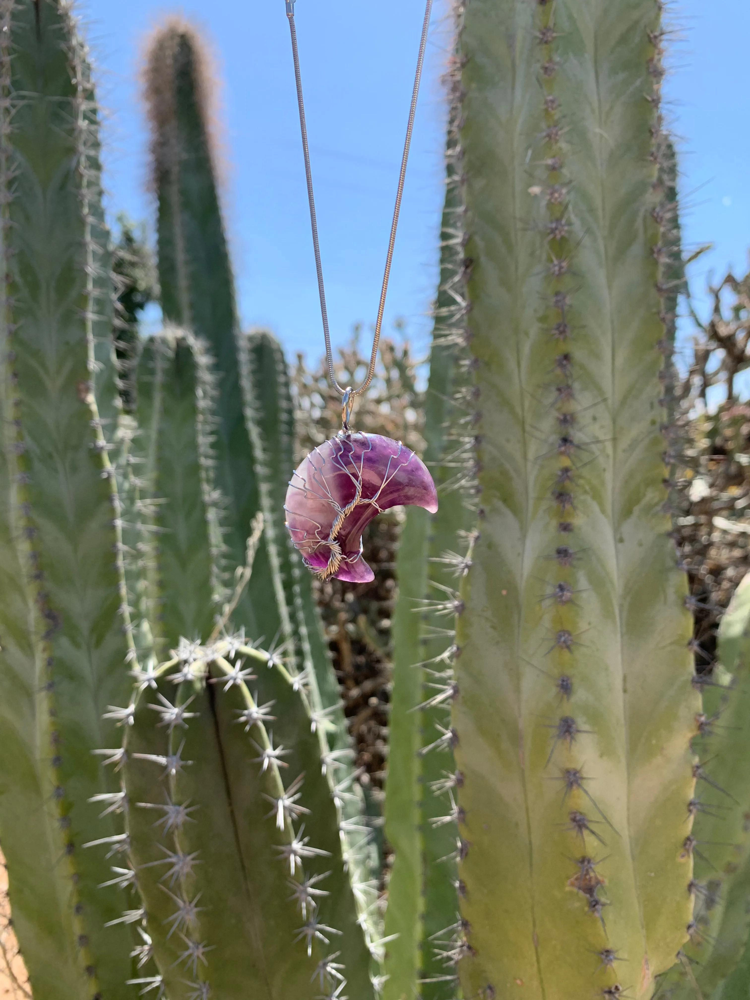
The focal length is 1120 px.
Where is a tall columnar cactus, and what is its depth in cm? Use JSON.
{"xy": [230, 348], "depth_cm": 124.3}
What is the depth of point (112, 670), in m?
0.786
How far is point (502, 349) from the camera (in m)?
0.667
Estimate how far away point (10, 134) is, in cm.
79.0
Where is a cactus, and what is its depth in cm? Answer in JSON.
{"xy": [180, 486], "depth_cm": 101.5}
